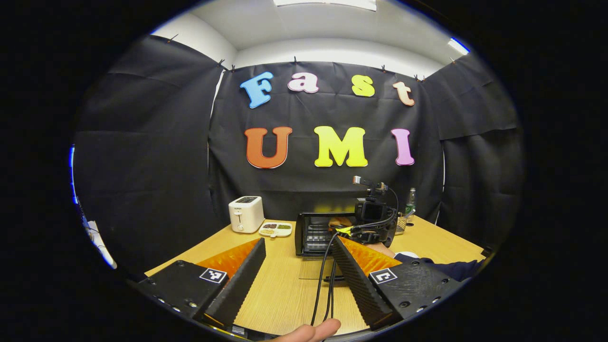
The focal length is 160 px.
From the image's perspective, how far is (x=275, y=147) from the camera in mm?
877

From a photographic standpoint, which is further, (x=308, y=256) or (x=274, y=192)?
(x=274, y=192)

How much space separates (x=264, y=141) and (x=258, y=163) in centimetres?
15.9

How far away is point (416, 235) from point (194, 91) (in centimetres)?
143.0

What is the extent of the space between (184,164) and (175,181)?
0.392 feet

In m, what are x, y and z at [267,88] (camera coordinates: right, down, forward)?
(-0.246, -0.686, 0.883)

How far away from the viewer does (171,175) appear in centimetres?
55.5

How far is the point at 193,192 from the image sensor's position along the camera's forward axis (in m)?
0.689

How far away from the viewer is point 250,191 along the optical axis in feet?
2.839

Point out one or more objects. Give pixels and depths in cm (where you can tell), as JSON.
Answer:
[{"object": "black electric oven", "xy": [311, 235], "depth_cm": 49.5}, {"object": "white toaster", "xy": [245, 213], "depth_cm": 55.6}, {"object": "small basket", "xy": [402, 224], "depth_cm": 49.5}, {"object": "bottle", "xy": [411, 202], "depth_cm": 60.7}, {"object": "sleeve", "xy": [456, 268]}, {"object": "white compartment dish", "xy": [275, 229], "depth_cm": 60.1}]

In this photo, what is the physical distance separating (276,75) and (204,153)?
80.6 centimetres

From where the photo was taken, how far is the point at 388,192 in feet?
2.703

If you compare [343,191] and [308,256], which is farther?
[343,191]

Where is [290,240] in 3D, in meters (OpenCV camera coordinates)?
(-0.044, 0.289, 0.531)

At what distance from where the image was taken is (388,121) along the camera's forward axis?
33.82 inches

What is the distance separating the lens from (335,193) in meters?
0.847

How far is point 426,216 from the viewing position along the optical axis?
782 millimetres
